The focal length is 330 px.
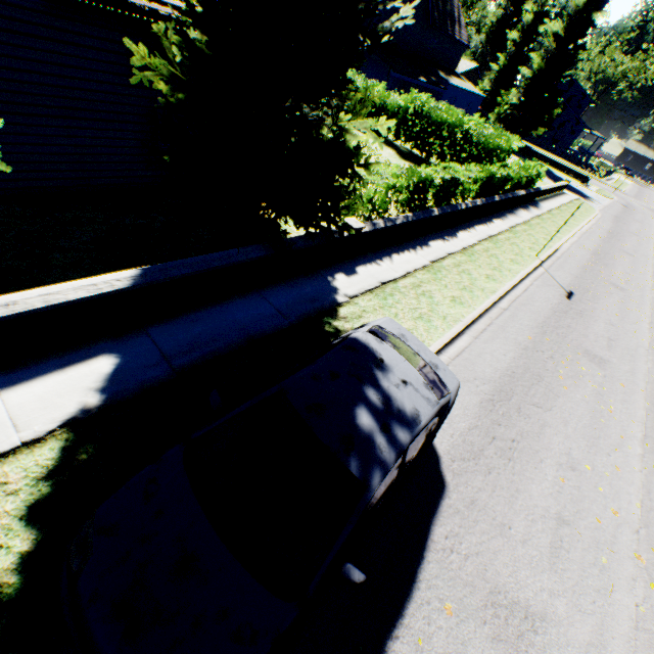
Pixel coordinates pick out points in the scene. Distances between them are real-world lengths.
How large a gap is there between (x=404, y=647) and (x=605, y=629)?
293cm

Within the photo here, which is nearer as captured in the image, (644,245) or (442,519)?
(442,519)

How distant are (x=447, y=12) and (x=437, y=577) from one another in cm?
4993

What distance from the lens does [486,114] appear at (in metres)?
52.3

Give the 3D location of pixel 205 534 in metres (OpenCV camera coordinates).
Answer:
(-1.00, 1.72, 2.71)

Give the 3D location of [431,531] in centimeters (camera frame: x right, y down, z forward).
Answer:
(142, 278, 443)

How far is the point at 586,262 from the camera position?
52.1 feet

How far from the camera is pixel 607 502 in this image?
18.8 ft

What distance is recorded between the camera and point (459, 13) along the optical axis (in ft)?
124

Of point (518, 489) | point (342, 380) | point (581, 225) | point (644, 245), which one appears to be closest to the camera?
point (342, 380)

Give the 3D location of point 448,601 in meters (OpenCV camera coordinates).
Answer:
(1.45, 3.28, 3.91)

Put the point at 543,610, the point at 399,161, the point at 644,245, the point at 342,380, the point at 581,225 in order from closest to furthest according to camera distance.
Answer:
1. the point at 342,380
2. the point at 543,610
3. the point at 399,161
4. the point at 581,225
5. the point at 644,245

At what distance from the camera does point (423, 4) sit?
30391 millimetres

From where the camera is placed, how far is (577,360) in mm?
8922

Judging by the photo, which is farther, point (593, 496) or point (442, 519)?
point (593, 496)

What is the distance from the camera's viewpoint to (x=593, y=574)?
4.71 m

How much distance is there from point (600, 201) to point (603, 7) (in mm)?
19569

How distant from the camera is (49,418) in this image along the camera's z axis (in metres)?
3.86

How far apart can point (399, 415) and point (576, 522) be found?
4.24 meters

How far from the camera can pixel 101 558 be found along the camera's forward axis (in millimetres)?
2516

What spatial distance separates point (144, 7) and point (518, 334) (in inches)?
423

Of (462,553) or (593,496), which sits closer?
(462,553)

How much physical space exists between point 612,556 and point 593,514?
59cm
